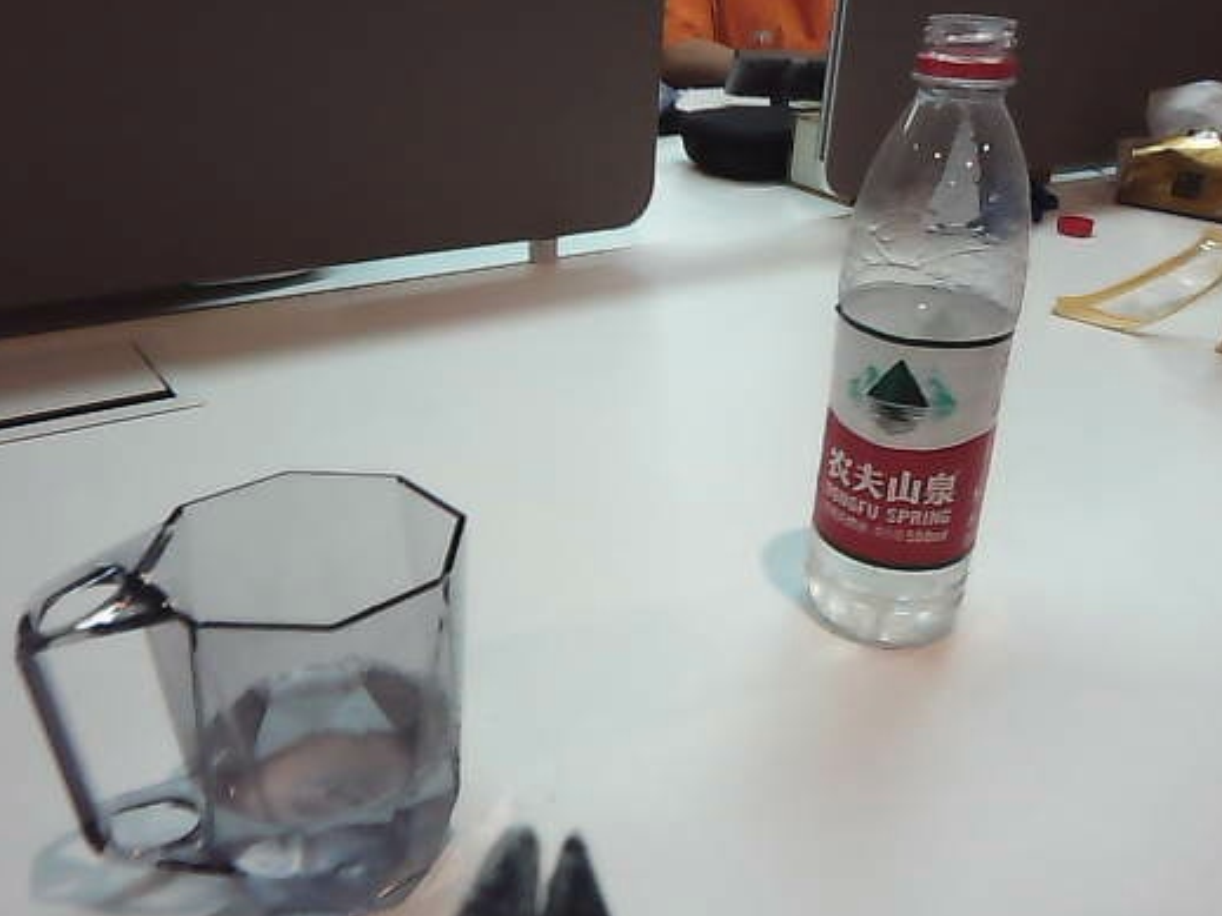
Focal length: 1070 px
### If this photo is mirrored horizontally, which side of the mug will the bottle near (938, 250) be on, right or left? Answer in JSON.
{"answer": "left"}

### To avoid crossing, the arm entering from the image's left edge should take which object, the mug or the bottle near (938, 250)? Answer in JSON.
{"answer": "the mug"}

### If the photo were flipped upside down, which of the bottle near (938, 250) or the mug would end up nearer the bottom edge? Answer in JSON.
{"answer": "the bottle"}

